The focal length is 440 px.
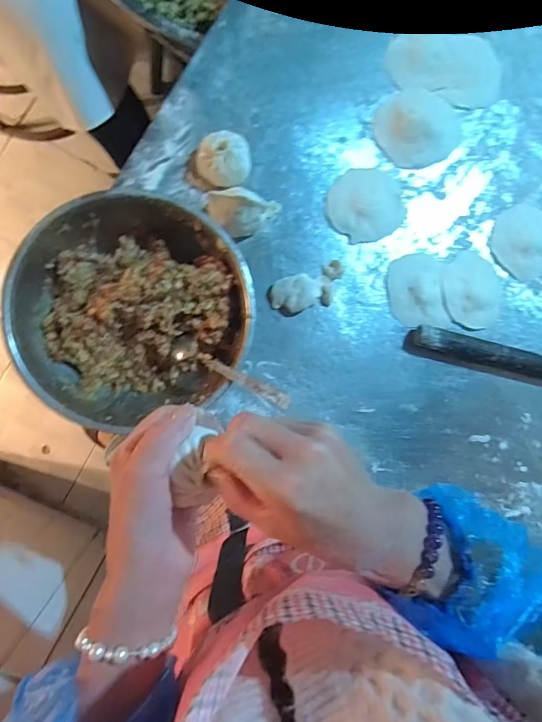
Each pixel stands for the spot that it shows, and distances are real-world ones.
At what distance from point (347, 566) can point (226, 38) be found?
23.05 inches

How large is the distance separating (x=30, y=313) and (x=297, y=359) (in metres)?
0.293

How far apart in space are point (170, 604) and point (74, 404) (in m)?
0.240

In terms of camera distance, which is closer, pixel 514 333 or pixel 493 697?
pixel 493 697

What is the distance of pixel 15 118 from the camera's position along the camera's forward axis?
114.4cm

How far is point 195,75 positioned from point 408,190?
29.4 centimetres

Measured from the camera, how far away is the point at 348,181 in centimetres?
54.3

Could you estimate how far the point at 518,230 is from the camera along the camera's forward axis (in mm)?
574

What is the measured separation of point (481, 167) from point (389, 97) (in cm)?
15.1

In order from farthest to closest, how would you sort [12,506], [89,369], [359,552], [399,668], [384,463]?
[12,506] → [384,463] → [89,369] → [359,552] → [399,668]

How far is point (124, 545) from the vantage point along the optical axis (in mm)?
283

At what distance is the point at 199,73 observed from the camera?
0.525 m

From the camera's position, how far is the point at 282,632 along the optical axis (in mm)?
280

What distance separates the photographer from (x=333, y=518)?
26.0cm

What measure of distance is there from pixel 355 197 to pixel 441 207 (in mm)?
119

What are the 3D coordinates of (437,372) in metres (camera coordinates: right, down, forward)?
(0.211, 0.015, 0.560)

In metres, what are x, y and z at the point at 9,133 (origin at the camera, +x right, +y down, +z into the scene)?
(-0.685, -0.596, 1.161)

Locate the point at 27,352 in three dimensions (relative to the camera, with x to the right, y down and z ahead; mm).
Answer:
(-238, -9, 433)

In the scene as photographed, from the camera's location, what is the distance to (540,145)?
1.941 ft

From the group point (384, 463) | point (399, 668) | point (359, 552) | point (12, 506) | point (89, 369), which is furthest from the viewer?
point (12, 506)

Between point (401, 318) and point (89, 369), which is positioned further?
point (401, 318)

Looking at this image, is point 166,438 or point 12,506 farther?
point 12,506

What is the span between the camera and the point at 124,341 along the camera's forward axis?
1.551ft
